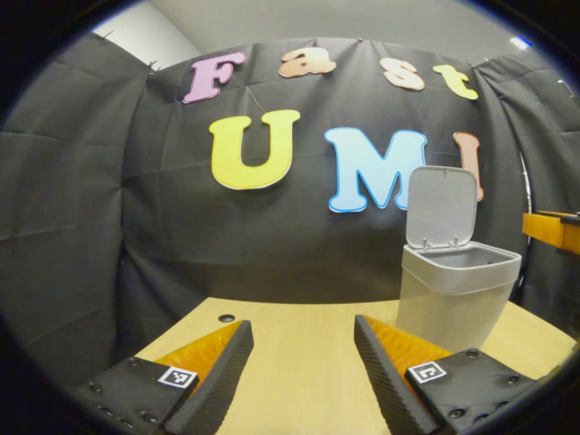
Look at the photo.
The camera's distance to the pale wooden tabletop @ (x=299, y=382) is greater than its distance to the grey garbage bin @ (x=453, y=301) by 7.6 cm.
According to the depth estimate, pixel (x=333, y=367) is 37.5 cm from the camera.
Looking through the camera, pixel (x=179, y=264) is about 77.3 cm away.
